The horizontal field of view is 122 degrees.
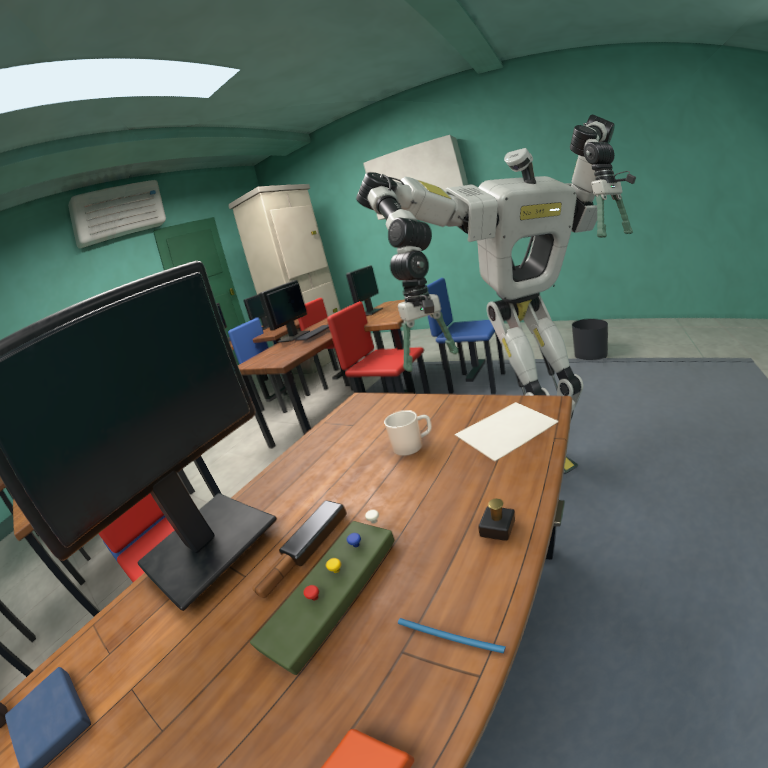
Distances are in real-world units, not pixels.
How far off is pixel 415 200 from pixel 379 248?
3.94 meters

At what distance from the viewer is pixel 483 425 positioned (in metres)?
1.00

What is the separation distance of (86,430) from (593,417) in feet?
8.06

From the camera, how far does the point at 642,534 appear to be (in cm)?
117.4

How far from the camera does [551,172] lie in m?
3.22

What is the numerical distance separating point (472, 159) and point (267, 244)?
2.60m

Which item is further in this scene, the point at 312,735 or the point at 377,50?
the point at 377,50

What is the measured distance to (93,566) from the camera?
169.6 cm

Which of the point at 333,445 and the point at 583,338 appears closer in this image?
the point at 333,445

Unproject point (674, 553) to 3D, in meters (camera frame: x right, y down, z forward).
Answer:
(1.185, 0.691, 1.016)

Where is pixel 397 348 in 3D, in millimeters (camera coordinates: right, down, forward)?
(100, -264, 2670)

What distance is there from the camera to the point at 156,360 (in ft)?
2.00

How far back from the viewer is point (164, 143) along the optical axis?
268.9 cm

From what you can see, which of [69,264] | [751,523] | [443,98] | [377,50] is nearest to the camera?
[751,523]

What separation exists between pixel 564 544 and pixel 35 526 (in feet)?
5.63

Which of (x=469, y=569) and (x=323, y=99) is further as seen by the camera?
(x=323, y=99)

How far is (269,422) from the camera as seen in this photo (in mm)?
3285

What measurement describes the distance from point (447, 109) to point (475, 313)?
2.65 metres

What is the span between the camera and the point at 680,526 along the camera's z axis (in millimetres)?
1111

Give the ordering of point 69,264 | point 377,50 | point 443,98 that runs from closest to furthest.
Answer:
1. point 377,50
2. point 69,264
3. point 443,98

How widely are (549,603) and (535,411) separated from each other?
761 millimetres

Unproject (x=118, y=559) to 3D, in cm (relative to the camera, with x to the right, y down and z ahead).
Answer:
(-109.8, 72.6, 108.1)

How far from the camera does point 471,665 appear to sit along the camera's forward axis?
404 mm
